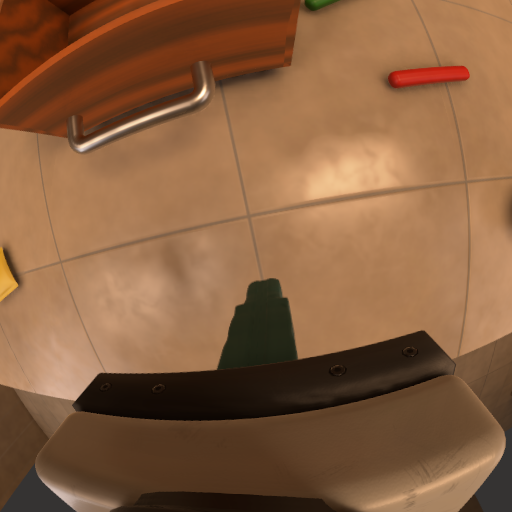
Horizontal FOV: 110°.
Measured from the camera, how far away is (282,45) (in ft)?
0.603

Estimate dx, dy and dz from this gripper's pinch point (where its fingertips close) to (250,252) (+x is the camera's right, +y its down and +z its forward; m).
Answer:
(-0.014, -0.032, 0.129)

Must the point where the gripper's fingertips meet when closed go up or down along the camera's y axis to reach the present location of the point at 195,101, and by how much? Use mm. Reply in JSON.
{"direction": "up", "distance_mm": 136}

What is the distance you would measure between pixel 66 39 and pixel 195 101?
295mm

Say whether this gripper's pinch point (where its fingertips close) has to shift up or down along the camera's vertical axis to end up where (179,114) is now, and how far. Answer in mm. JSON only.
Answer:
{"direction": "up", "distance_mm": 129}

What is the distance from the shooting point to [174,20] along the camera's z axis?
0.121 m

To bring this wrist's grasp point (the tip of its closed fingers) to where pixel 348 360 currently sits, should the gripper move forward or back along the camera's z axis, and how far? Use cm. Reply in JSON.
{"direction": "back", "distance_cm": 11.9}

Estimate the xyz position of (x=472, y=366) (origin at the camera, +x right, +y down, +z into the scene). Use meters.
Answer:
(1.562, 0.797, 1.350)

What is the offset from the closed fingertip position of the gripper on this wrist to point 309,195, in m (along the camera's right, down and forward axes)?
(0.053, -0.096, 0.109)

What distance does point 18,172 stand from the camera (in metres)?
0.302

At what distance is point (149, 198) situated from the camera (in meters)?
0.304

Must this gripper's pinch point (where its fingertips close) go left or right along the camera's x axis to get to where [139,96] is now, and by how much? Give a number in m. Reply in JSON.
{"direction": "left", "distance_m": 0.129}

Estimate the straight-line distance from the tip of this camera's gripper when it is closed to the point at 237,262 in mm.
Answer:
138

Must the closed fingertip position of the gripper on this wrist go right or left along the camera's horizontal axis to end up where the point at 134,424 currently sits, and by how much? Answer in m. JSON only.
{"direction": "left", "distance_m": 0.038}

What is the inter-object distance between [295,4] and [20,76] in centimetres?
27.6

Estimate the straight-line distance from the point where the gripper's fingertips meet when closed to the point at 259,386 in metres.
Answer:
0.121

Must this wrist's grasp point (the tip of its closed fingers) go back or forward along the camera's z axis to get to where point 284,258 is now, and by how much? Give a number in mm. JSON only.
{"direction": "forward", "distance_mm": 129}

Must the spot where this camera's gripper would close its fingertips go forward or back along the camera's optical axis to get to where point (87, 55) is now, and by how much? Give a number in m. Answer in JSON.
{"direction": "back", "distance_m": 0.060}

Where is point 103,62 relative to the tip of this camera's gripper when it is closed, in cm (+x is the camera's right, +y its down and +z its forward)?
(-12.4, -17.5, -4.3)

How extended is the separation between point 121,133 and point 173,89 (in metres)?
0.104
